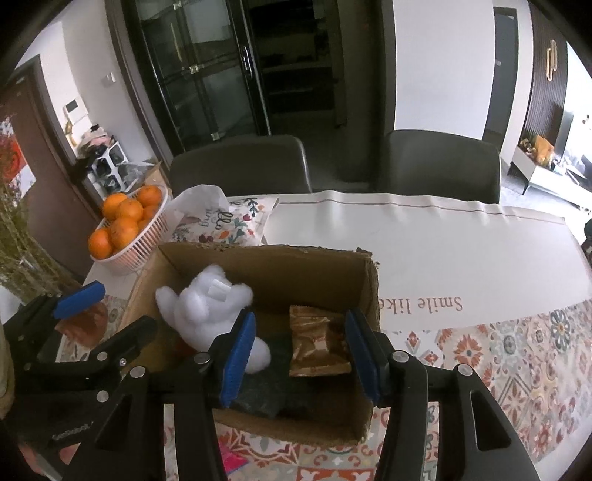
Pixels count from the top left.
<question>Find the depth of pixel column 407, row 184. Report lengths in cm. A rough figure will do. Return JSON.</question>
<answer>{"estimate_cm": 47}</answer>
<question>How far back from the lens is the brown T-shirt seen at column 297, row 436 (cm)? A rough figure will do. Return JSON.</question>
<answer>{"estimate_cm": null}</answer>
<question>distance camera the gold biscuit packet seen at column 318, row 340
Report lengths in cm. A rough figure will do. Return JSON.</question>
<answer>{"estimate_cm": 23}</answer>
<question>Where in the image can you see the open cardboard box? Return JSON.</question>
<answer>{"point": [281, 259]}</answer>
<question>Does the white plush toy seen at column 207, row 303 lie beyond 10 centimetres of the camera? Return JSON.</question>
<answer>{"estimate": true}</answer>
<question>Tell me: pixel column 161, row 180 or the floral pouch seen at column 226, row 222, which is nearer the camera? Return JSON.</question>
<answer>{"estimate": "floral pouch seen at column 226, row 222"}</answer>
